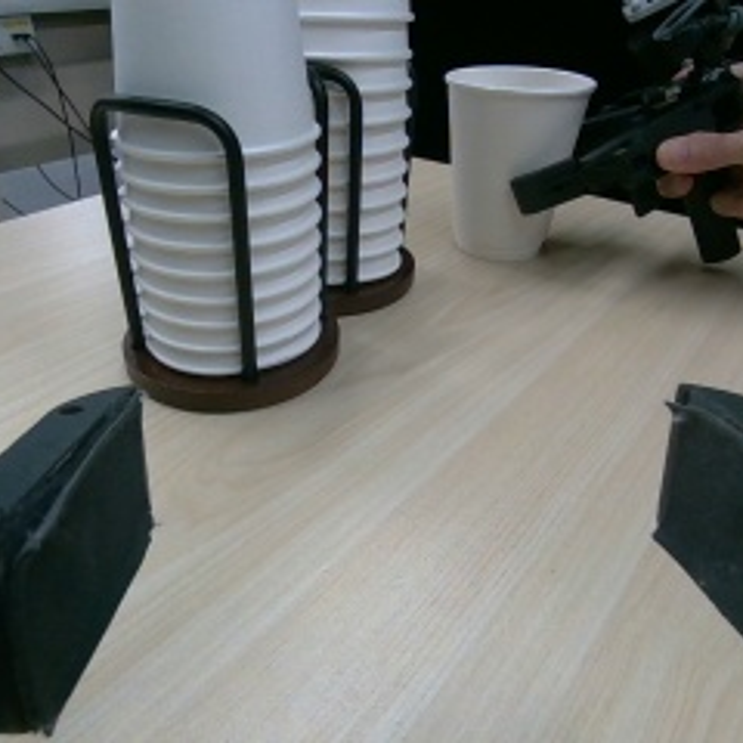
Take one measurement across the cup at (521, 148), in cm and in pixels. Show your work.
Real size ≈ 12.8 cm
Endpoints: (521, 66), (521, 258)
Size in pixels = 258 - 66 = 192 px
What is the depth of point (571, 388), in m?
0.32
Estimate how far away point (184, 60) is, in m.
0.24
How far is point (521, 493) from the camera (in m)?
0.26
